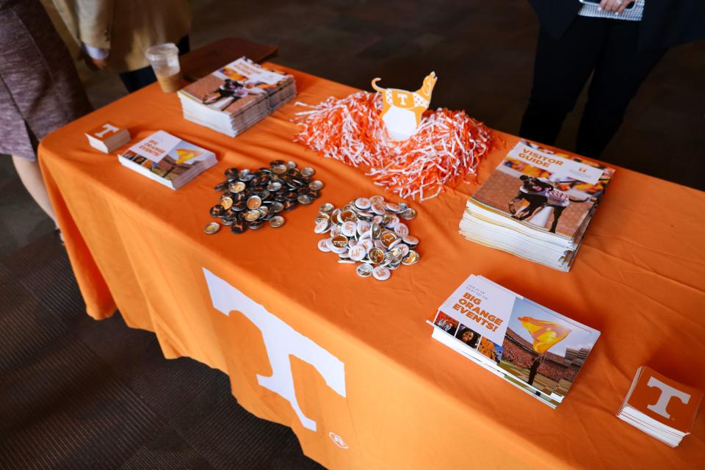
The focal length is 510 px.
* **the pile of white button pins seen at 369,235 width, estimated:** 21.0 cm
* **the brochure with stadium crowd photo seen at 514,338 span:** 24.3 cm
* **the pile of black button pins seen at 261,195 end-to-end length:** 27.1 cm
* **the clear plastic cup camera range:** 143.5 cm
* **the brochure with stadium crowd photo seen at 514,338 camera distance:** 80.3 cm
